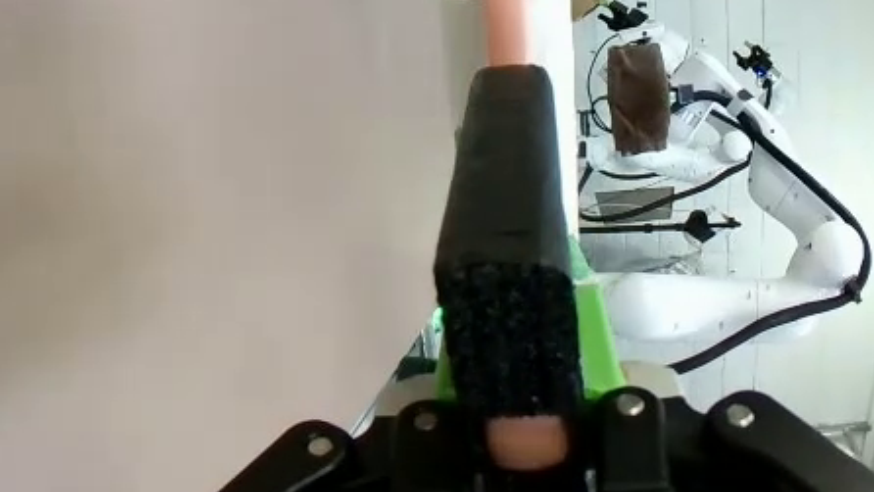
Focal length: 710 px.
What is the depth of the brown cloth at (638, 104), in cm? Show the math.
True span ≈ 15.5 cm
Endpoints: (632, 45), (644, 152)
Span in pixels = sqrt((644 - 632)^2 + (152 - 45)^2) = 108 px
Distance = focal length * true span / span in pixels = 710 * 15.5 / 108 = 101.9 cm
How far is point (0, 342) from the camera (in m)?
0.18
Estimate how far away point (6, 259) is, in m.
0.19
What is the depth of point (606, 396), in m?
0.11
